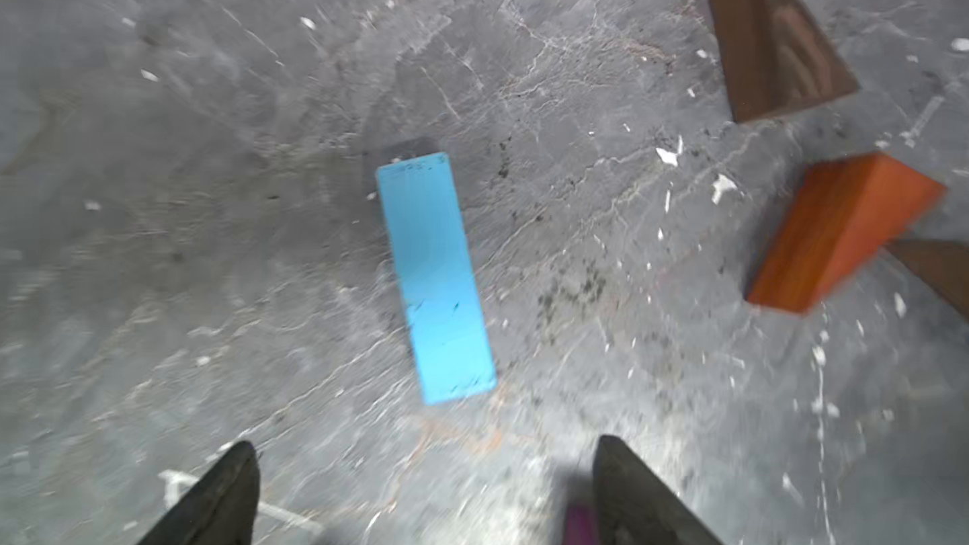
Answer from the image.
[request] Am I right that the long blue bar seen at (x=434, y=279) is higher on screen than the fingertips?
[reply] yep
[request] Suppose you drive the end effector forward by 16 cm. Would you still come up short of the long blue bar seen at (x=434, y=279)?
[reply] nope
